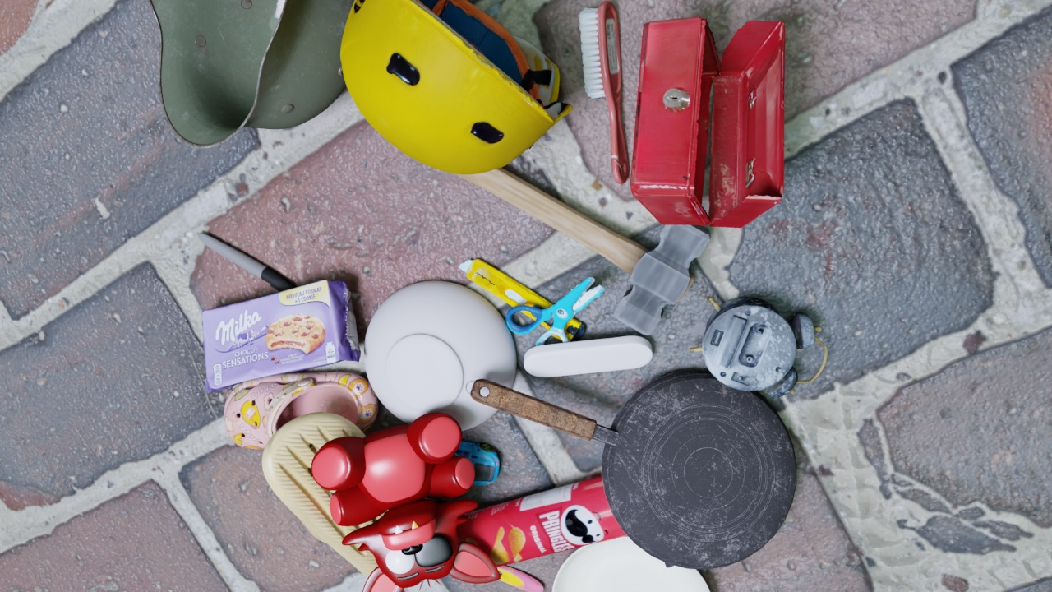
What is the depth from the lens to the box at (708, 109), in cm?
66.0
